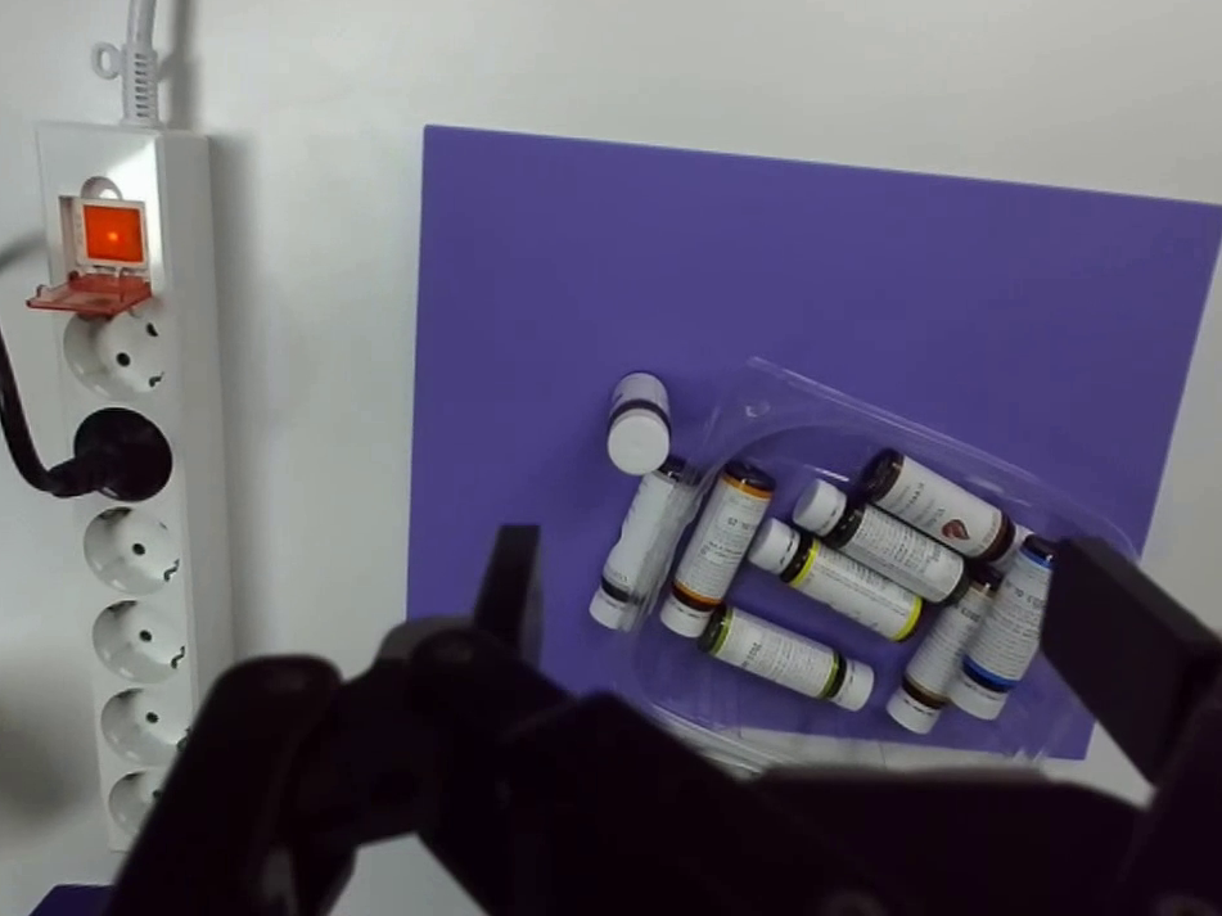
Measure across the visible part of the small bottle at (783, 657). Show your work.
Real span ≈ 8.3 cm
Endpoints: (706, 625), (869, 693)
Span in the image = sqrt((869 - 706)^2 + (693 - 625)^2) = 177 px
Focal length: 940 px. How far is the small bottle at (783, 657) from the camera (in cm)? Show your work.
Distance from the camera = focal length * real span / span in the image = 940 * 8.3 / 177 = 44.1 cm
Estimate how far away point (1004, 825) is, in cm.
9.0
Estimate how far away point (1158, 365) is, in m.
0.40
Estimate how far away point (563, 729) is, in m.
0.09
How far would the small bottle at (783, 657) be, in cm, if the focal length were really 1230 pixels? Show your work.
Distance from the camera = focal length * real span / span in the image = 1230 * 8.3 / 177 = 57.7 cm
